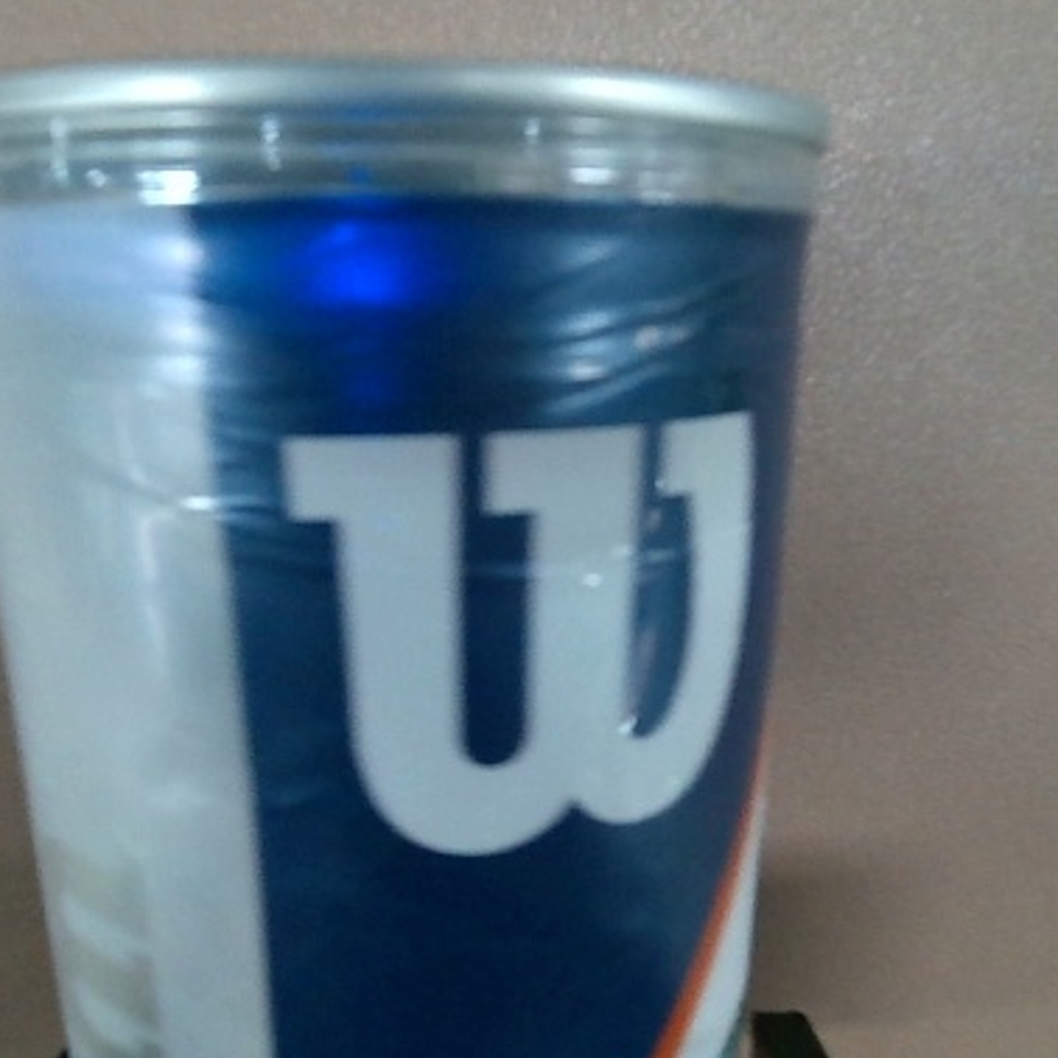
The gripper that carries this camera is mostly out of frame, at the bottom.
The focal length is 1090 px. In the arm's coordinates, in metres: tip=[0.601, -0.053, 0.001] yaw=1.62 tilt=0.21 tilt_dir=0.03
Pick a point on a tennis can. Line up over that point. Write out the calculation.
Tennis can: at (460, 670)
Spot straight below the gripper: (450, 1039)
Gap right in the image ≈ 0.007 m
Gap up in the image ≈ 0.079 m
Image right, in the arm's axes = (cos(yaw), sin(yaw)) = (cos(1.62), sin(1.62)) = (-0.049, 0.999)
Image up, in the arm's axes = (-sin(yaw), cos(yaw)) = (-0.999, -0.049)
Move = gap right * image right + gap up * image up = 0.007 * (-0.049, 0.999) + 0.079 * (-0.999, -0.049) = (-0.079, 0.003) m
Target = tip + move = (0.601, -0.053) + (-0.079, 0.003) = (0.522, -0.050) m
Length of the move = sqrt((-0.079)^2 + 0.003^2) = 0.079 m
Lined up before moving (within 0.02 m)? 0.079 >= 0.02, so no
